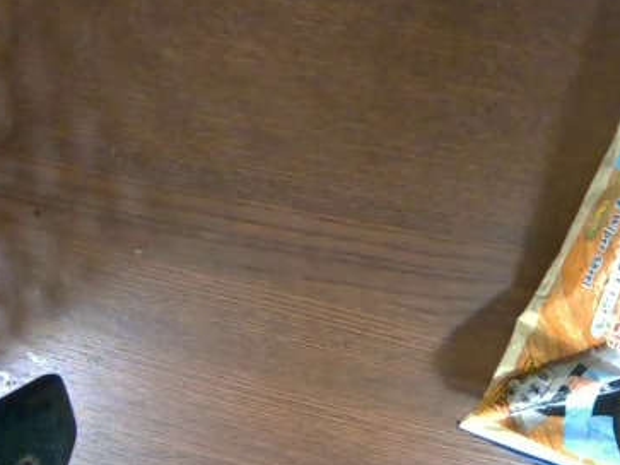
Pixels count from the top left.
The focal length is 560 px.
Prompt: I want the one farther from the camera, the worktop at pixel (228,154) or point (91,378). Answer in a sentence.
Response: Measured from the camera, the farther of the worktop at pixel (228,154) and point (91,378) is point (91,378).

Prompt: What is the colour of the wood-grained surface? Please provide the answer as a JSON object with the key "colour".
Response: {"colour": "brown"}

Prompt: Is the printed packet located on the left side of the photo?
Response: No, it is on the right side.

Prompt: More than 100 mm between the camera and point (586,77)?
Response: Yes.

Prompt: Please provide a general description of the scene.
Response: The photo looks down on a wood-grained surface that is mostly bare. A printed packet, partly out of view, lies along the right side, and a dark gripper tip appears at the lower left. Another dark part, with a pale blue patch beside it, is visible at the lower right over the packet.

